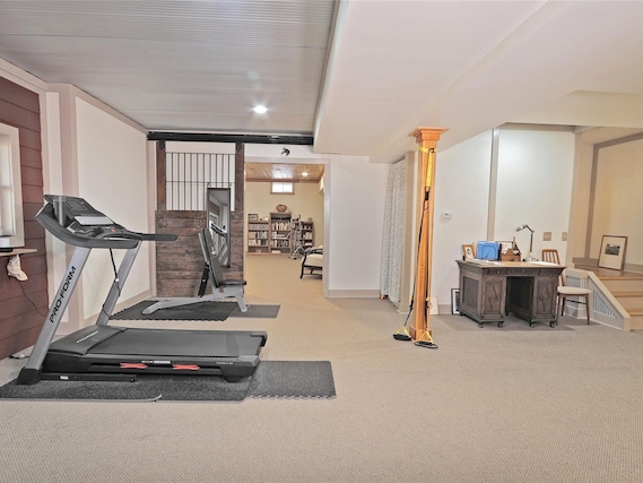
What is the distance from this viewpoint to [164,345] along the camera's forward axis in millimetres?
2809

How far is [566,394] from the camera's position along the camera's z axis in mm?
2511

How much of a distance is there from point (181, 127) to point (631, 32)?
510cm

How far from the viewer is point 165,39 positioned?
2483 millimetres

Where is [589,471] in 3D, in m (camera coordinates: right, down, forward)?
(1.41, 1.21, 1.74)

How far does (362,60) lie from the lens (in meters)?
2.06

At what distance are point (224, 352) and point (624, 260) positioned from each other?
5890 mm

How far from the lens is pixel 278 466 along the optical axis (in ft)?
5.68

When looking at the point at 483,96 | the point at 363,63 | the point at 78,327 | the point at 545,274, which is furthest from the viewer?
the point at 545,274

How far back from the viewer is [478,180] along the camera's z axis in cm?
470

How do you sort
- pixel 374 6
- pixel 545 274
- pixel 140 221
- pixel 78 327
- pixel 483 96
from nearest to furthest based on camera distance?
pixel 374 6
pixel 483 96
pixel 78 327
pixel 545 274
pixel 140 221

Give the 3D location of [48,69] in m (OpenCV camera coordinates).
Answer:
(-2.59, -1.62, 3.04)

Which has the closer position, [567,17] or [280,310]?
[567,17]

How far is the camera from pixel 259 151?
5460 mm

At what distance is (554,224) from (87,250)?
5721 millimetres

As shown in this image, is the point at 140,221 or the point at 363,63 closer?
the point at 363,63

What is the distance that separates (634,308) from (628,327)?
460 mm

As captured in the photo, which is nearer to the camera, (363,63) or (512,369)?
(363,63)

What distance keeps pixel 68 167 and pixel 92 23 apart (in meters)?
1.71

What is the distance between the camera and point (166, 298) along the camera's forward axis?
5.26 metres

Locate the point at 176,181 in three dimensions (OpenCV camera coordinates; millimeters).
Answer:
(-2405, -995, 5380)

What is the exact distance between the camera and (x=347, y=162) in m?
5.46

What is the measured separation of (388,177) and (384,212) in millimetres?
590
